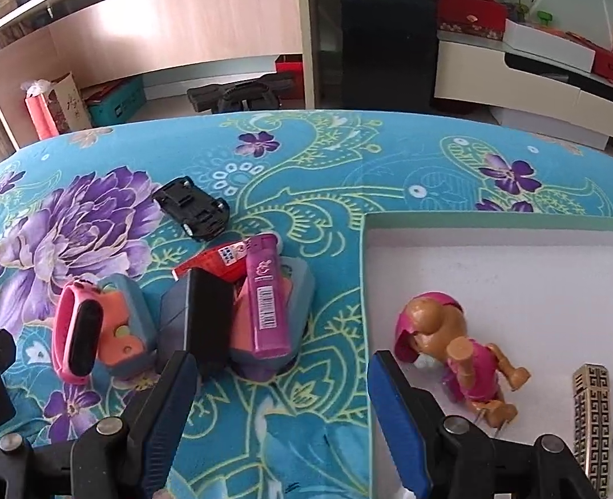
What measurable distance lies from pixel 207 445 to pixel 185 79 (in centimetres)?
171.0

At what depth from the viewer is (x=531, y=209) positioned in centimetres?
26.0

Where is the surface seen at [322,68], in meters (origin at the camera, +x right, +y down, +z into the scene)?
(0.077, -0.739, 1.301)

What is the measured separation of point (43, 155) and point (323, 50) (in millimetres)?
1255

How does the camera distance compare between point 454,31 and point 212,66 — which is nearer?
point 454,31

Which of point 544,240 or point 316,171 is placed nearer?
point 544,240

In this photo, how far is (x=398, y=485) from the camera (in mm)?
135

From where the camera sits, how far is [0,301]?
0.715 ft

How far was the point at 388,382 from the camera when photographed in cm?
9.7

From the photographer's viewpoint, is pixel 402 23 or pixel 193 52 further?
pixel 193 52

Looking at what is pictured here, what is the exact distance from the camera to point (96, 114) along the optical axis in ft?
4.118

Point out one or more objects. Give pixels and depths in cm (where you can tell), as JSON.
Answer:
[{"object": "white tray", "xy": [508, 242], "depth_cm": 23.0}, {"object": "gold patterned lighter", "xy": [595, 423]}]

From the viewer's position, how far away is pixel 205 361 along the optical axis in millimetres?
159

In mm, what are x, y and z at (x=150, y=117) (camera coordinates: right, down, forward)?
(-703, -617, 1413)

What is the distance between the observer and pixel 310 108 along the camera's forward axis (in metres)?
0.956

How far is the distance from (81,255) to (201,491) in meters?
0.211

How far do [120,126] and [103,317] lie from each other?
0.341 metres

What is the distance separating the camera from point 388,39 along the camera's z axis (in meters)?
1.000
